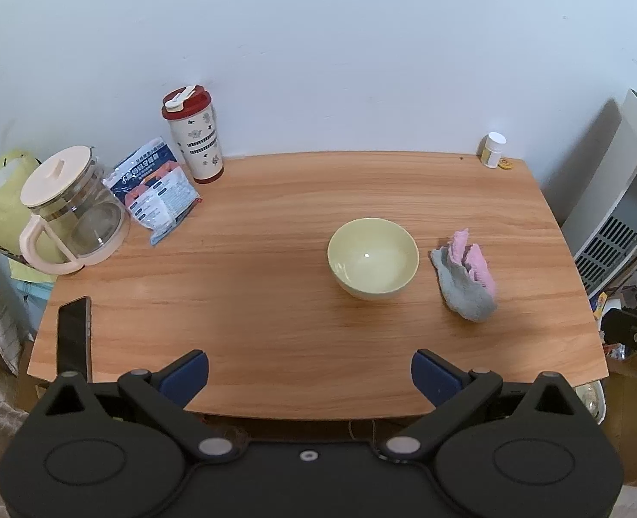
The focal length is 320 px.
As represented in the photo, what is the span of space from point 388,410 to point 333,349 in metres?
0.105

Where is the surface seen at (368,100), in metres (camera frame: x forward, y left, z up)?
(0.528, -0.092, 0.286)

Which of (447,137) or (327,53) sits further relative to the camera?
(447,137)

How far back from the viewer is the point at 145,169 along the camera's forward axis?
1.566 ft

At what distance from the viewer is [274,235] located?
1.659 feet

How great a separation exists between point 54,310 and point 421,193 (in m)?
0.706

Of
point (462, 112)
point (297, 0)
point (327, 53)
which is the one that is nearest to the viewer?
point (297, 0)

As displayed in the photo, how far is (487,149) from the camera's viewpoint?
1.822 ft

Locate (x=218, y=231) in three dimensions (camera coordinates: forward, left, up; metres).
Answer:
(0.517, 0.165, 0.047)

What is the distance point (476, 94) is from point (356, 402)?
0.553 metres

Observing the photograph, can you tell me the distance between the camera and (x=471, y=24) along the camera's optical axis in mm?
381

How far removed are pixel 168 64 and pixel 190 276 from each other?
1.246 ft

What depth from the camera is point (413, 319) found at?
0.415 meters

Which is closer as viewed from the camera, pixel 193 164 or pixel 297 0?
pixel 297 0

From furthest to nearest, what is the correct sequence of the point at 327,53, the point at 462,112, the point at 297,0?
the point at 462,112 > the point at 327,53 > the point at 297,0

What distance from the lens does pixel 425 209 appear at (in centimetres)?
52.3

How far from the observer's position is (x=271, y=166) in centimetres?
60.1

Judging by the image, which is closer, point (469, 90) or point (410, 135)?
point (469, 90)

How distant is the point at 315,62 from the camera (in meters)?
0.471

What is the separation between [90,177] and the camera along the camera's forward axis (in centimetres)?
42.3

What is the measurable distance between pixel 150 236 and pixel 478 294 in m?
0.529

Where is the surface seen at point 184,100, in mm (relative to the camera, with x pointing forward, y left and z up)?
(450, 217, 262)

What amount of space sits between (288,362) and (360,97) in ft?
1.491
